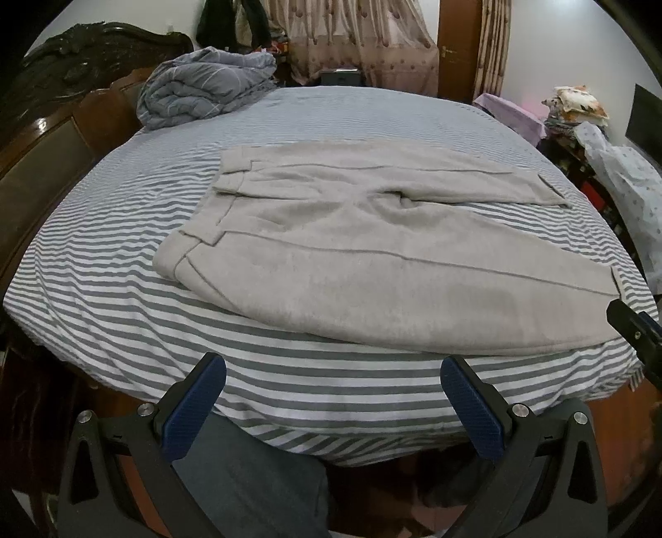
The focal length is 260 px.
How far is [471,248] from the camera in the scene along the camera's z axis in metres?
0.290

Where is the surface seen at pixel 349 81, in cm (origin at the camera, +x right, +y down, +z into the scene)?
(21.4, -229.5, 229.6)

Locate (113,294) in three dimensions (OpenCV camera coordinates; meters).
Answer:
(-0.284, 0.019, 0.242)

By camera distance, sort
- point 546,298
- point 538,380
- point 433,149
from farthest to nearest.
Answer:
point 433,149 → point 546,298 → point 538,380

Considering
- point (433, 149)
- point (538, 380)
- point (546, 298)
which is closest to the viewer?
point (538, 380)

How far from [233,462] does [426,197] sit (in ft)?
1.401

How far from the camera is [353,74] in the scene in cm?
224.3

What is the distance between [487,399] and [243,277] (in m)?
0.245

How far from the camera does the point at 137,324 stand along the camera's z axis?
22.1 centimetres

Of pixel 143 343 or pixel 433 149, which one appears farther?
pixel 433 149

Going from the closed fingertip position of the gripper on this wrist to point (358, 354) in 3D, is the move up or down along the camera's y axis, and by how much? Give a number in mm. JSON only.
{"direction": "down", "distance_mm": 31}

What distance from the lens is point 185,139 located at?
58.1 cm

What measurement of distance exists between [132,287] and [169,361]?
0.117 meters

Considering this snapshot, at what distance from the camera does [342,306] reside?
240 millimetres

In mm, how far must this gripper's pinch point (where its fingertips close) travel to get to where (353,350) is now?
96

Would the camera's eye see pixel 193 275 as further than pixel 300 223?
No

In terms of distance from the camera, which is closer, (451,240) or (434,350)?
(434,350)

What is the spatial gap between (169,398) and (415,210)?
1.129 ft

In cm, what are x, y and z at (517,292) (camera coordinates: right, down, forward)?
(22.7, 1.6, 25.0)

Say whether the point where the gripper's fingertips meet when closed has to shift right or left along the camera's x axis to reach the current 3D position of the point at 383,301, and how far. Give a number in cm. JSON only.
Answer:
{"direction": "right", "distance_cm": 5.1}

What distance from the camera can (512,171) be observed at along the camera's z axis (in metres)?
0.469

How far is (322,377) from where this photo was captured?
20.5cm

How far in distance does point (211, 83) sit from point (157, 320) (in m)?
0.909

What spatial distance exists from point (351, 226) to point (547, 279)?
0.289 meters

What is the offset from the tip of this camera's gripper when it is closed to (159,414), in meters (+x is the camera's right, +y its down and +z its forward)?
(-0.058, 0.010, -0.068)

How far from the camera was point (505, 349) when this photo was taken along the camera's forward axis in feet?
0.703

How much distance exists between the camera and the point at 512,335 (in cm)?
21.9
